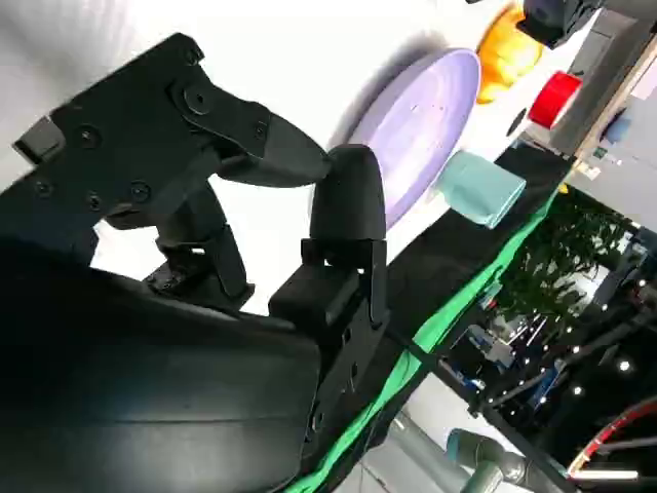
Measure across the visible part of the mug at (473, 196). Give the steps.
Actual span ≈ 8.0 cm
Edges: (463, 216), (492, 162)
Span in pixels = sqrt((492 - 463)^2 + (216 - 162)^2) = 61 px
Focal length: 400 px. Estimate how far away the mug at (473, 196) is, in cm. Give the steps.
Depth = focal length * actual span / span in pixels = 400 * 8.0 / 61 = 52.5 cm
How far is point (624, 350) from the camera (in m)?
4.621
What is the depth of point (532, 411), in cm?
509.3
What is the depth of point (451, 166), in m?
0.541
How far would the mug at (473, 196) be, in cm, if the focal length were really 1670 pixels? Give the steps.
Depth = focal length * actual span / span in pixels = 1670 * 8.0 / 61 = 219.0 cm
